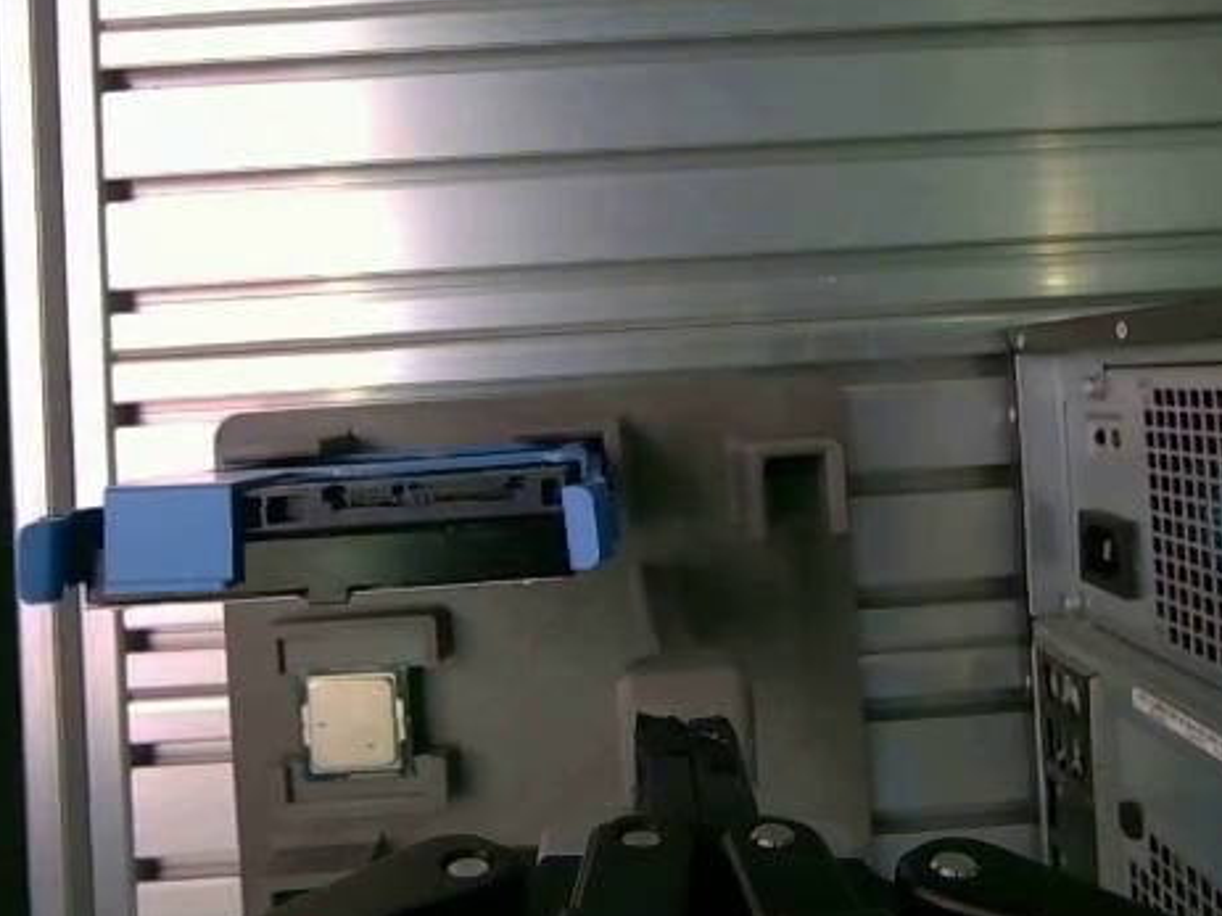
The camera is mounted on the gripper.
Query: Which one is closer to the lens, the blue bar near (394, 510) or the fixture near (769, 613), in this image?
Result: the blue bar
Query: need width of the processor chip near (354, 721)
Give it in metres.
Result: 0.033 m
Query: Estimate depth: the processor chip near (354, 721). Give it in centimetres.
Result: 34.6 cm
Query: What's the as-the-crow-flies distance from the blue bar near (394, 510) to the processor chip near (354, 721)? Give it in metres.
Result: 0.165 m
